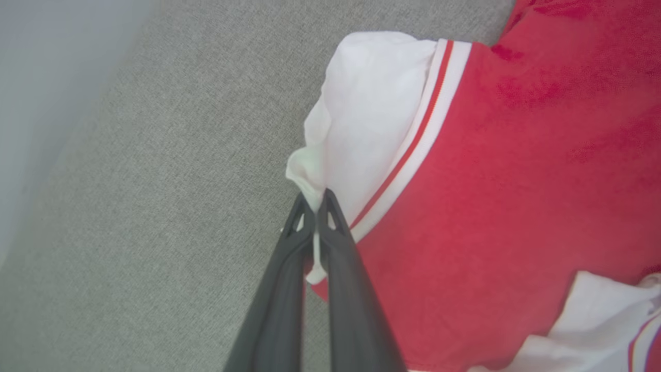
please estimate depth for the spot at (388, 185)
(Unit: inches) 6.2in.
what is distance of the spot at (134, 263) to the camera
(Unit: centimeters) 18.6cm.
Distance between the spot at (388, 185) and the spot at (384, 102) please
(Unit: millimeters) 52mm.
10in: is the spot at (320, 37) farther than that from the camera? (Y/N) N.
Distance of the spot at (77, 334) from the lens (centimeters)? 19.5cm.
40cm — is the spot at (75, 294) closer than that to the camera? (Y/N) Y.
